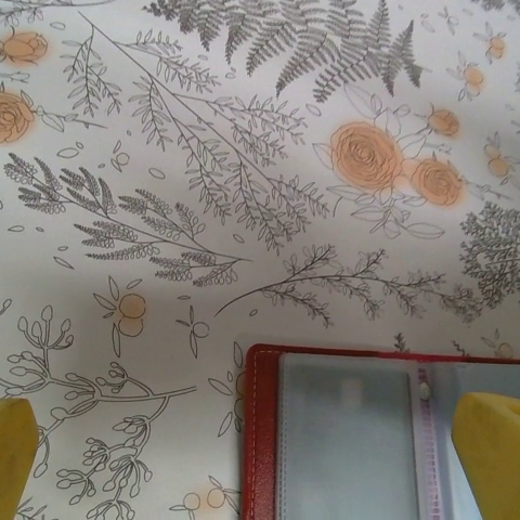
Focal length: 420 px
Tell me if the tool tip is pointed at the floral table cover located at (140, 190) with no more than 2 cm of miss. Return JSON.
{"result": false}
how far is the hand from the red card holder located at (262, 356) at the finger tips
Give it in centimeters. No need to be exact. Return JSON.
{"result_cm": 8}
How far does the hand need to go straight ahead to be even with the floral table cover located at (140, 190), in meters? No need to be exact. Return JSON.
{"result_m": 0.11}
